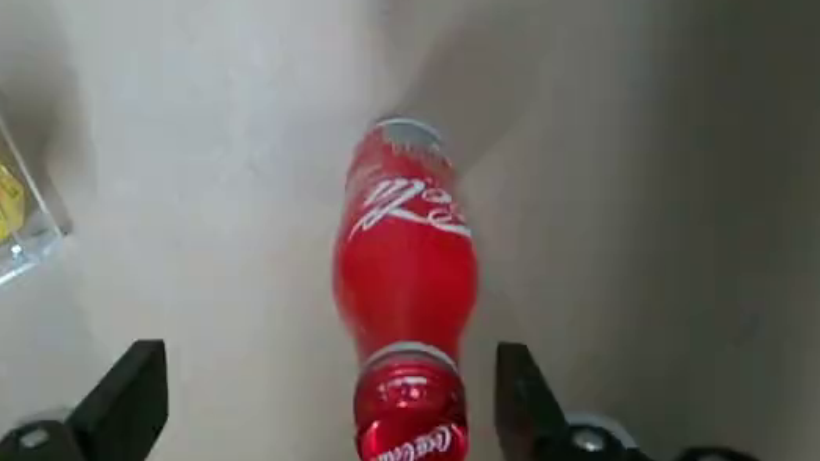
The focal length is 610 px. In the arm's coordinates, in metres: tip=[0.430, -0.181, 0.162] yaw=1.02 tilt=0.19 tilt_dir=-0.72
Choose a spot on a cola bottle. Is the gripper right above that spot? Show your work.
Cola bottle: pixel (402, 246)
Spot straight below the gripper: (348, 267)
Error right in the image ≈ 0.017 m
Error up in the image ≈ 0.008 m
Image right, in the arm's axes = (cos(yaw), sin(yaw)) = (cos(1.02), sin(1.02)) = (0.523, 0.852)
Image up, in the arm's axes = (-sin(yaw), cos(yaw)) = (-0.852, 0.523)
Move = error right × image right + error up × image up = 0.017 × (0.523, 0.852) + 0.008 × (-0.852, 0.523) = (0.002, 0.019) m
Goal = tip + move = (0.430, -0.181) + (0.002, 0.019) = (0.432, -0.162) m
Length of the move = √(0.002² + 0.019²) = 0.019 m
Lined up (within 0.02 m)? 0.019 < 0.02, so yes
